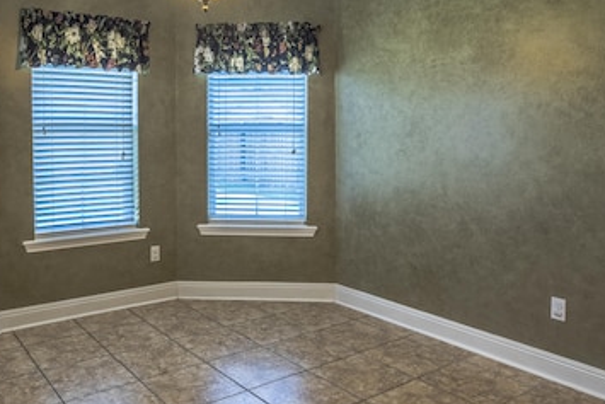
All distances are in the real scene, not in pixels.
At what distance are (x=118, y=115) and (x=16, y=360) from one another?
178 centimetres

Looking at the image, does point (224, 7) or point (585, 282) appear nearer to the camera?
point (585, 282)

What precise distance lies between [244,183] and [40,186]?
5.04 ft

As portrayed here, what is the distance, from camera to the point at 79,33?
3.41m

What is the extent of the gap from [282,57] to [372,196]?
123 centimetres

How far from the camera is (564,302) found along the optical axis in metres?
3.15

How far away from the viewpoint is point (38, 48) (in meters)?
3.25

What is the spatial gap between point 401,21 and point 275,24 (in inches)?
35.8

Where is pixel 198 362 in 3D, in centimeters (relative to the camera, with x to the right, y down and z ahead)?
(-62, 93, 316)

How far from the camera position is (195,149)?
13.4 feet

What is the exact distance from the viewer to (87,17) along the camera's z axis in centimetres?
344

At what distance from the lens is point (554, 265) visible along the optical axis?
3.17 meters

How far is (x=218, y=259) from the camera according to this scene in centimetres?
425

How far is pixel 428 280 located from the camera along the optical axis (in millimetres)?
3764

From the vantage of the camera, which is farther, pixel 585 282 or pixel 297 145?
pixel 297 145

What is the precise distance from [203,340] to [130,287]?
88 centimetres

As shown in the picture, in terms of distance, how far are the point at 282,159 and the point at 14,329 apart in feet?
7.48

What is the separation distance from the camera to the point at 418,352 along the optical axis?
3508mm

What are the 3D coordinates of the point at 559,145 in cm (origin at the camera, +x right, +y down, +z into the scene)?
(134, -31, 306)

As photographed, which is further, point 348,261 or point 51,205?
point 348,261

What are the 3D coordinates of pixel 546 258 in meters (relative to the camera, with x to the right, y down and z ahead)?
(1.30, 0.29, 3.20)
